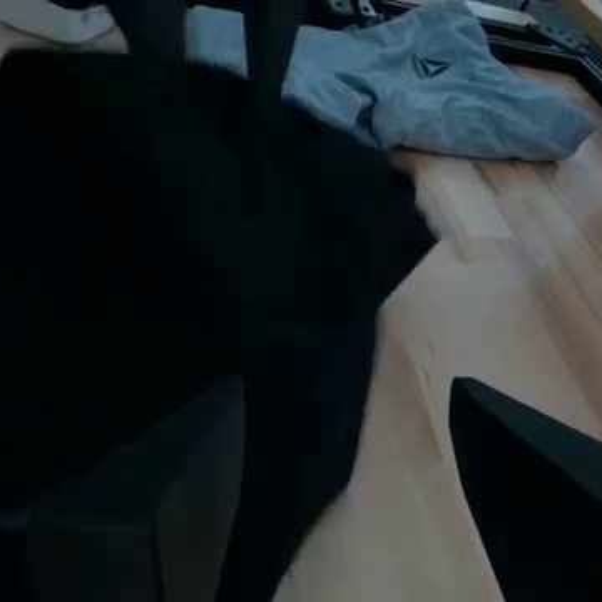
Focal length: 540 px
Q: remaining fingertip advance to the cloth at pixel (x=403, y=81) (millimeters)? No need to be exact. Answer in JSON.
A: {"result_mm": 395}
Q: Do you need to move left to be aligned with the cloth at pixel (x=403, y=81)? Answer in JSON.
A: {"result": false}
